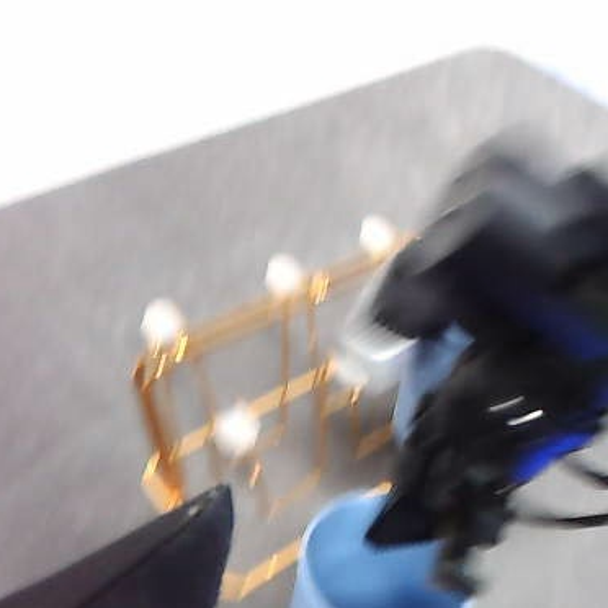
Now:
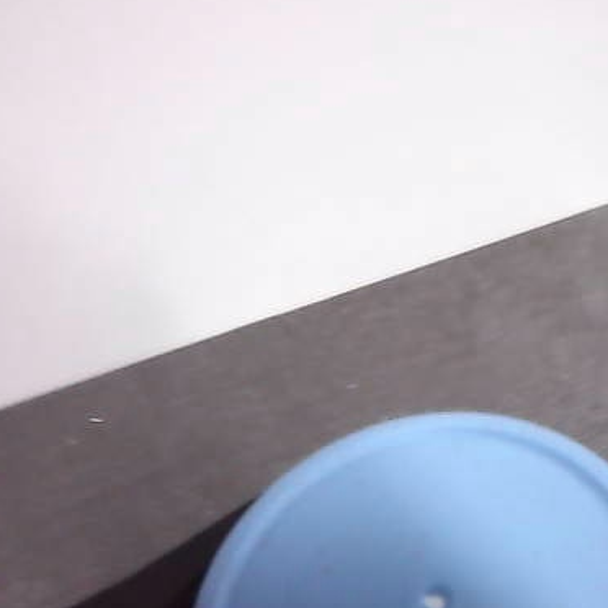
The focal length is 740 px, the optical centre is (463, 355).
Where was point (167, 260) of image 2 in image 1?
[35, 97]
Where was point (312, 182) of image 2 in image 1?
[168, 19]
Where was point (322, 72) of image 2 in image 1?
out of view
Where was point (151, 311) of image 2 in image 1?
[25, 148]
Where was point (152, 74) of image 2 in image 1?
out of view
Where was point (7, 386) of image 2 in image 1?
out of view
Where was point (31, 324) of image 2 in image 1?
out of view
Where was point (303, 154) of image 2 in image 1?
out of view
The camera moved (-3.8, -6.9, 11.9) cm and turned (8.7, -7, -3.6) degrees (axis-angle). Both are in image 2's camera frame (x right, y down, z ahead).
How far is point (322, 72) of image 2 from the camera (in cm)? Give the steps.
Same point in image 1: out of view, so can't triangulate
Depth ≈ 65.2 cm
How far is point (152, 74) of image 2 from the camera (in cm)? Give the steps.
Same point in image 1: out of view, so can't triangulate
Depth ≈ 56.7 cm
